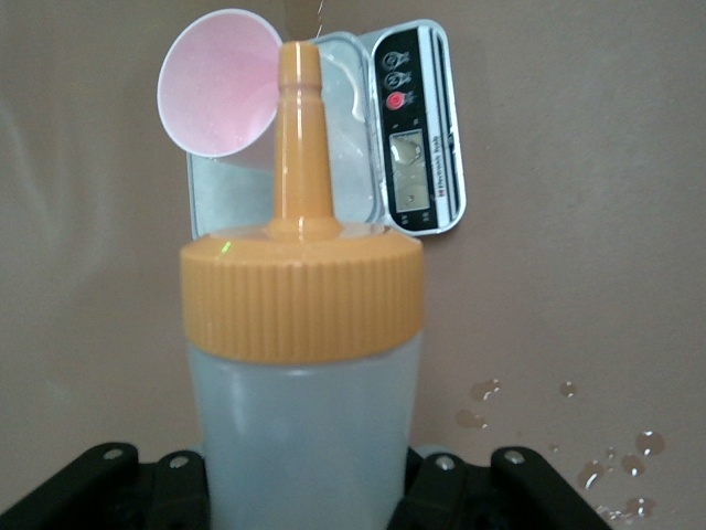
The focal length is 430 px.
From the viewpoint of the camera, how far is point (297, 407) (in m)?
0.071

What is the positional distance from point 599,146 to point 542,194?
4.7cm

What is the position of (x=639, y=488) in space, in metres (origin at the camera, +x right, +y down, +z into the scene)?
(0.177, 0.138, 0.264)

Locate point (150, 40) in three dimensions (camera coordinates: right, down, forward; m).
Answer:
(-0.186, -0.205, 0.383)

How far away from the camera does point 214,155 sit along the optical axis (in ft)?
0.704

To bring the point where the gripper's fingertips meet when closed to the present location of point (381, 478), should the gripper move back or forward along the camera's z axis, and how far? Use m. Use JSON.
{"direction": "back", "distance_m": 0.077}

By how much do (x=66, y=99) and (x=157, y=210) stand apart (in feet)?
0.517

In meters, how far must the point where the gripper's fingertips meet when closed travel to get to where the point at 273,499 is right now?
0.089

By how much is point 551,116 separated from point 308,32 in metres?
0.197

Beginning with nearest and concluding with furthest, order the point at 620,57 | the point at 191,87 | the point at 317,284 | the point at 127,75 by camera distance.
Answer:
the point at 317,284, the point at 191,87, the point at 620,57, the point at 127,75

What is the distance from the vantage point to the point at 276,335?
0.067 meters

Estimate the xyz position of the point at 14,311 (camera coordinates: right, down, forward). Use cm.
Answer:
(-33.9, 4.5, 42.0)

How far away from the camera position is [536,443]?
11.08 inches

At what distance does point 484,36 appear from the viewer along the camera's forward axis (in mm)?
300

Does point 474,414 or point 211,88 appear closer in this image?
point 211,88

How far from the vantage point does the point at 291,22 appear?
0.342 metres

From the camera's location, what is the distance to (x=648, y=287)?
0.874 feet

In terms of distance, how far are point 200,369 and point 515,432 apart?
266 millimetres

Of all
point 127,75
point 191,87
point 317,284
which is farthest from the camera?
point 127,75

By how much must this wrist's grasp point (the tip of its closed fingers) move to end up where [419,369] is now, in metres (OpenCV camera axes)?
(0.056, 0.013, 0.140)

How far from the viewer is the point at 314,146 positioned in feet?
0.270

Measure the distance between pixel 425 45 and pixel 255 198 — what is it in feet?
0.514

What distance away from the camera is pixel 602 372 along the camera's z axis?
0.892ft

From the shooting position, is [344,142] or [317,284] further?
[344,142]

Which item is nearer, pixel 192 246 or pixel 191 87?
pixel 192 246

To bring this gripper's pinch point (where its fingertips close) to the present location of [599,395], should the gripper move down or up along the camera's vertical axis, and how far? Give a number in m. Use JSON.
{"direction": "down", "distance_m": 0.023}

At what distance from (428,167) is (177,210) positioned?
0.221 metres
